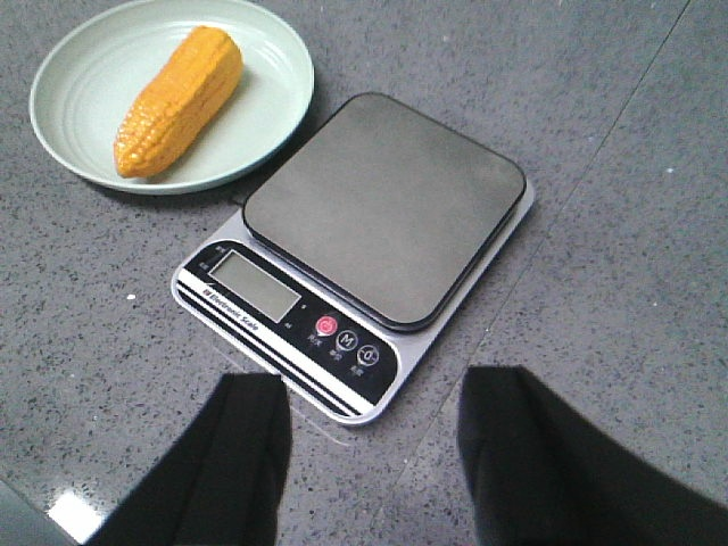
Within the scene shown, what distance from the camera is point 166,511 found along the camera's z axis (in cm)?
7.3

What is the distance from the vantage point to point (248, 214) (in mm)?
336

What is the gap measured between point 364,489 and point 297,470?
36mm

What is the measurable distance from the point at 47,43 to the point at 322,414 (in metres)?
0.381

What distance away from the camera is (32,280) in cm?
34.6

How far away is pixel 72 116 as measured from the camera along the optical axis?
1.348 feet

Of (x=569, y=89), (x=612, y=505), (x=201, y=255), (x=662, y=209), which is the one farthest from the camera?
(x=569, y=89)

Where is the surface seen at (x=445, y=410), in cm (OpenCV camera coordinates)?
(4.7, 8.4, 31.4)

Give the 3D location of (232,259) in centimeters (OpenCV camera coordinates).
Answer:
(-7.7, 0.0, 33.6)

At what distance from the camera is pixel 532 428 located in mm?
92

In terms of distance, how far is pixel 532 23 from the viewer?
0.492m

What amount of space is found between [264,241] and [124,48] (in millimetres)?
238

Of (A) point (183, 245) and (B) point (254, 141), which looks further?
(B) point (254, 141)

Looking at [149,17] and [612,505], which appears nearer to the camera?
[612,505]

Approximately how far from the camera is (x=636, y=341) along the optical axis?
13.29 inches

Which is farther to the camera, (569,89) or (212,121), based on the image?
(569,89)

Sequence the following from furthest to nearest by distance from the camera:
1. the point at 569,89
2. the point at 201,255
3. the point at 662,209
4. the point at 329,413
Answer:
the point at 569,89 > the point at 662,209 > the point at 201,255 > the point at 329,413

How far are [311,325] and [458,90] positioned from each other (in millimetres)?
240

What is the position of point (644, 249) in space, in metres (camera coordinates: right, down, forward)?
(0.187, -0.007, 0.373)

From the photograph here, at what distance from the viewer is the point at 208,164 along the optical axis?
1.282 feet

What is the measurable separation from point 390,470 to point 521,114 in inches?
11.22

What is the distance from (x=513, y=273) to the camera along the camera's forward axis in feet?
1.183

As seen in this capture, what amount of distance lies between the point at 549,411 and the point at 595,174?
35.5 cm
